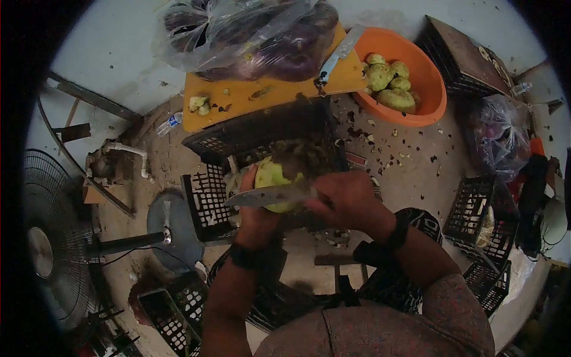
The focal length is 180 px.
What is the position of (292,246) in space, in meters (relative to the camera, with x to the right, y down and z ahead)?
(-0.041, 0.239, 0.742)

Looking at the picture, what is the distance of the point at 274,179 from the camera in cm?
24.0

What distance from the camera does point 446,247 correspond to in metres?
0.660

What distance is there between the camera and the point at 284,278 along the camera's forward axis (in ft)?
2.423

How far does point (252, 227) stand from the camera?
0.285m

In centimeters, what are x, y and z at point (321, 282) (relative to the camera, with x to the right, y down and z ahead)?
(8.1, 39.5, 69.5)

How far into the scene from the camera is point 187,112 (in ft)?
1.553

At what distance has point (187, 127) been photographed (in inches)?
18.89

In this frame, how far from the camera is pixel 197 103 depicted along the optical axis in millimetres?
438

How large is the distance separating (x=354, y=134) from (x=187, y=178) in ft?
2.202

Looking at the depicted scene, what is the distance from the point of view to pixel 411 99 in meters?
0.584

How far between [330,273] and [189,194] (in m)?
0.612

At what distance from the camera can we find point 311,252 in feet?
2.363

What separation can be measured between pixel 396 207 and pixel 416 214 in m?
0.441

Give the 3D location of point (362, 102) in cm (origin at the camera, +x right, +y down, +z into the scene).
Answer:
(27.7, -39.7, 74.1)

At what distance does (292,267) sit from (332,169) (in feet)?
1.456

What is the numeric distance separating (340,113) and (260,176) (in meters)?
0.618
